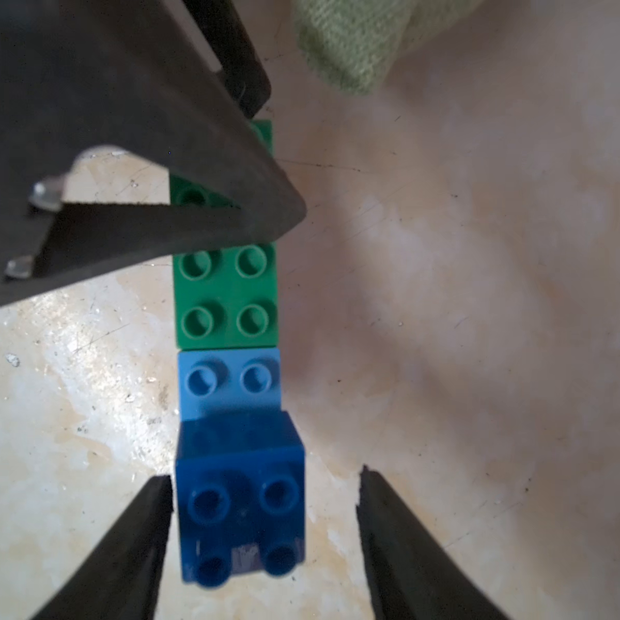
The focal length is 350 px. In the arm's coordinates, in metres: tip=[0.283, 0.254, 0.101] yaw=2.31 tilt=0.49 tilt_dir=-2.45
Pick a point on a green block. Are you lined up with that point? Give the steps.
Green block: at (224, 280)
Spot straight below the gripper: (262, 503)
Offset right in the image: about -0.012 m
Offset up in the image: about 0.058 m
Image right, in the arm's axes = (cos(yaw), sin(yaw)) = (cos(2.31), sin(2.31)) = (-0.674, 0.739)
Image up, in the arm's axes = (-sin(yaw), cos(yaw)) = (-0.739, -0.674)
Move = offset right * image right + offset up * image up = -0.012 * (-0.674, 0.739) + 0.058 * (-0.739, -0.674) = (-0.035, -0.048) m
Target = tip + move = (0.283, 0.254) + (-0.035, -0.048) = (0.248, 0.206) m
Distance to move = sqrt((-0.035)^2 + (-0.048)^2) = 0.059 m
Lined up (within 0.02 m)? 0.059 >= 0.02, so no
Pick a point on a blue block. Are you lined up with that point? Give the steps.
Blue block: at (242, 453)
Spot straight below the gripper: (262, 503)
Offset right in the image: about -0.005 m
Offset up in the image: about 0.015 m
Image right, in the arm's axes = (cos(yaw), sin(yaw)) = (cos(2.31), sin(2.31)) = (-0.674, 0.739)
Image up, in the arm's axes = (-sin(yaw), cos(yaw)) = (-0.739, -0.674)
Move = offset right * image right + offset up * image up = -0.005 * (-0.674, 0.739) + 0.015 * (-0.739, -0.674) = (-0.008, -0.014) m
Target = tip + move = (0.283, 0.254) + (-0.008, -0.014) = (0.275, 0.240) m
Distance to move = sqrt((-0.008)^2 + (-0.014)^2) = 0.016 m
Lined up (within 0.02 m)? 0.016 < 0.02, so yes
